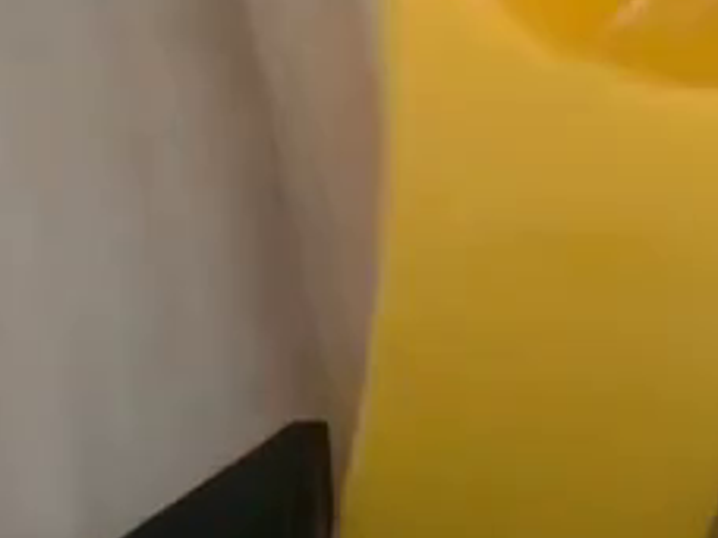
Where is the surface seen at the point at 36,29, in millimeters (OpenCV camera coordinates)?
(-40, -30, 132)

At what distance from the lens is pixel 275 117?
0.13 metres

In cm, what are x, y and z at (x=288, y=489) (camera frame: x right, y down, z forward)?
(-0.6, 1.9, 8.7)

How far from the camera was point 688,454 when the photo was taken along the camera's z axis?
0.309ft

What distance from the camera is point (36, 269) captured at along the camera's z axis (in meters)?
0.13

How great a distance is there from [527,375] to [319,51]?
0.06 m

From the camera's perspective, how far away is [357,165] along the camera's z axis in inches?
4.96

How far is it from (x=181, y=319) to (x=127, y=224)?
0.01 meters

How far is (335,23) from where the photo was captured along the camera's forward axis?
12.9cm

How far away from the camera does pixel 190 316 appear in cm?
12.4

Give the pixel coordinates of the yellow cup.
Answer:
[640, 89]

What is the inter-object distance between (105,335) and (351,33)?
0.05m

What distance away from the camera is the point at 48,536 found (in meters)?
0.12

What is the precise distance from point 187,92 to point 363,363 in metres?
0.04

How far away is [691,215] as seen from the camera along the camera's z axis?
0.283 feet
